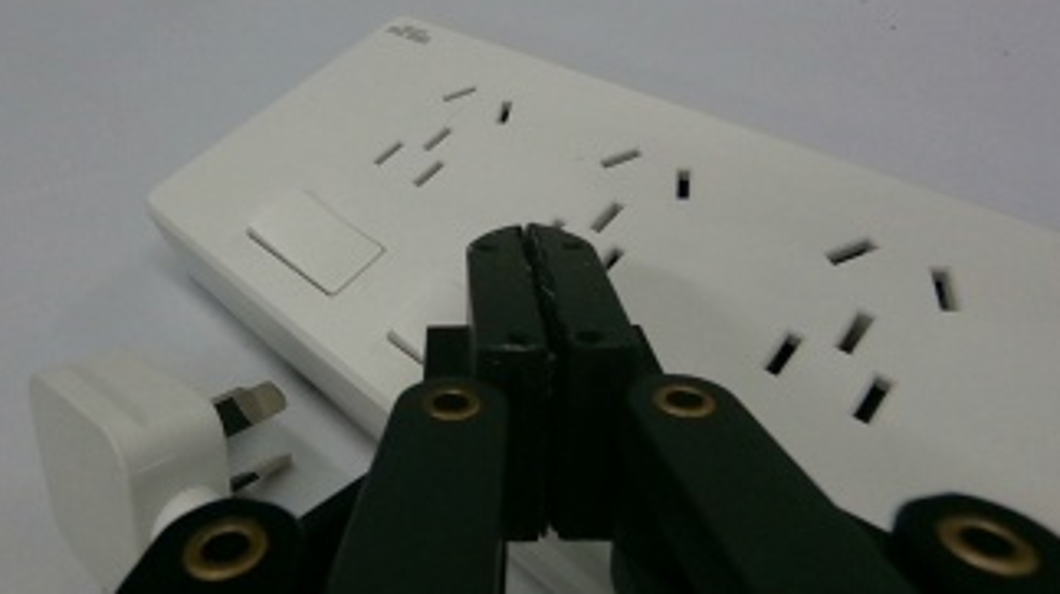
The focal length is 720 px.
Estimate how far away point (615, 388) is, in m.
0.074
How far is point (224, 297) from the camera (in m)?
0.155
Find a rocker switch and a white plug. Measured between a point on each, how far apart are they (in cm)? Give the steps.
Rocker switch: at (313, 241), depth: about 13.9 cm
White plug: at (132, 451), depth: about 10.1 cm
Gap across the image: about 3.5 cm
Depth gap = 13.9 - 10.1 = 3.8 cm
Distance = sqrt(gap across the image^2 + depth gap^2) = sqrt(3.5^2 + 3.8^2) = 5.2 cm
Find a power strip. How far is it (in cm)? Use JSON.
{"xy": [756, 257], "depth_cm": 11.6}
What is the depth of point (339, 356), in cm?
12.0
